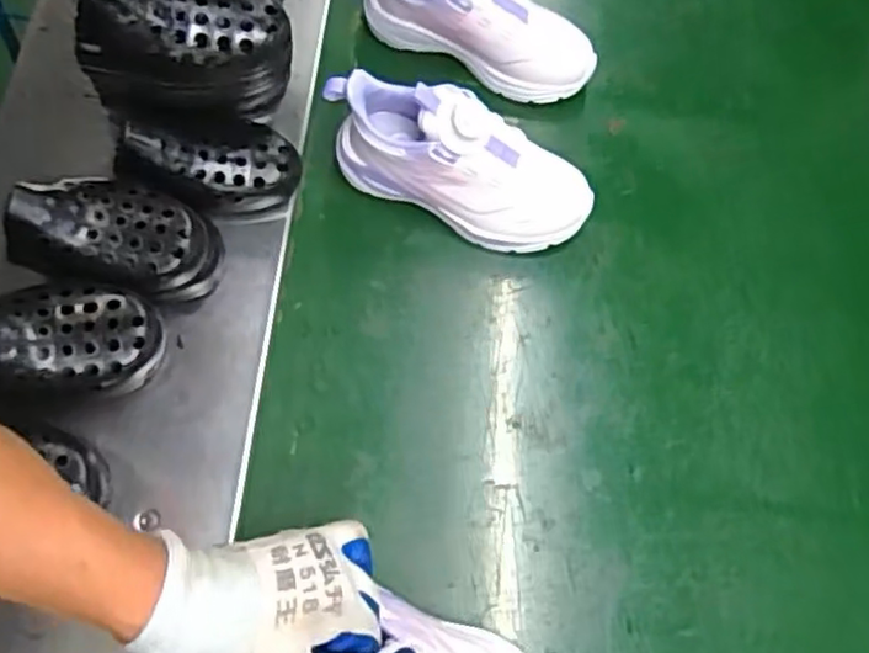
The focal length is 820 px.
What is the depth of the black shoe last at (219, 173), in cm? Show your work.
Endpoints: (113, 164), (302, 173)
Real span ≈ 13.9 cm
Apparent span = sqrt((302 - 113)^2 + (173 - 164)^2) = 189 px
Distance from the camera = focal length * real span / apparent span = 820 * 13.9 / 189 = 60.3 cm
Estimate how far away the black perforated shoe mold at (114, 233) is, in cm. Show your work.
Endpoints: (4, 210), (221, 261)
Real span ≈ 15.2 cm
Apparent span = sqrt((221 - 4)^2 + (261 - 210)^2) = 223 px
Distance from the camera = focal length * real span / apparent span = 820 * 15.2 / 223 = 55.9 cm
